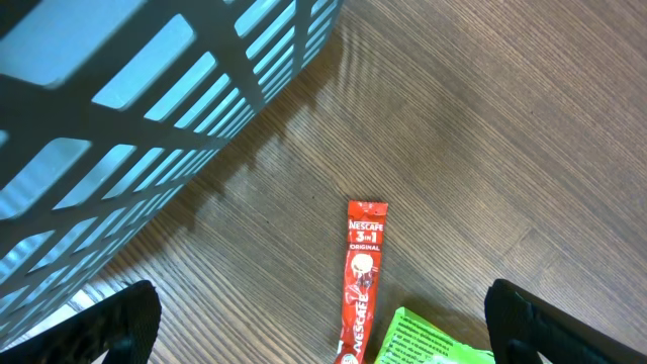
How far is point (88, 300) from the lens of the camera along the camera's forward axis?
0.929ft

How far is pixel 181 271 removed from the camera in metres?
0.286

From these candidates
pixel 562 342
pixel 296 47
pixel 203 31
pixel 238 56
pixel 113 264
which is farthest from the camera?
pixel 113 264

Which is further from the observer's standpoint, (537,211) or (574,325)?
(537,211)

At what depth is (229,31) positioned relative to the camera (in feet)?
0.377

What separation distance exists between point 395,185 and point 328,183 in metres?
0.061

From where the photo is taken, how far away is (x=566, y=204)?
0.301 m

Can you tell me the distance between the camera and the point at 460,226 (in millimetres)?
296

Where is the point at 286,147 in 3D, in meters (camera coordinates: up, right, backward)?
(0.031, -0.033, -0.289)

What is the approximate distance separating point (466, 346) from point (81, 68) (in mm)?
325

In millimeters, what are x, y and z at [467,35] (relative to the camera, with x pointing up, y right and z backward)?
(133, 129, -295)

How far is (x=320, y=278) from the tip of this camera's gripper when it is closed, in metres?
0.203

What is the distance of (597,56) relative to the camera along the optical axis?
301 millimetres

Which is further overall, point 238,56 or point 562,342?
point 238,56

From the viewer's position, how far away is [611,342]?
61mm

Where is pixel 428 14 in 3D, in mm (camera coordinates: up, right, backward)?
(151, 93, -293)

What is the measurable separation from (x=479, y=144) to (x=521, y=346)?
24.6cm

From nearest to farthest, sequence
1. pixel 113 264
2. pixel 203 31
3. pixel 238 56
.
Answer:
pixel 203 31, pixel 238 56, pixel 113 264

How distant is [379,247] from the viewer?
0.284 m

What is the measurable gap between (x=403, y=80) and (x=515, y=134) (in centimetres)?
11.4

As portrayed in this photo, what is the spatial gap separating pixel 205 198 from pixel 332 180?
0.112 m

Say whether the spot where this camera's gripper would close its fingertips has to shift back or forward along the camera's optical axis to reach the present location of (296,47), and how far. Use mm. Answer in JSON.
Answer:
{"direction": "forward", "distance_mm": 99}

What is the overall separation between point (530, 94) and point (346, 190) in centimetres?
19.1

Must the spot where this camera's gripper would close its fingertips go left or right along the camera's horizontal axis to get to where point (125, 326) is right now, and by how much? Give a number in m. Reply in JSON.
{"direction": "left", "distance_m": 0.048}

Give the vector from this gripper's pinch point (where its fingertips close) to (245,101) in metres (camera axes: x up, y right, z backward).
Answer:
(0.083, -0.047, -0.104)

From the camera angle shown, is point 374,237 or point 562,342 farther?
point 374,237

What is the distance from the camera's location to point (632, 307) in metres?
0.305
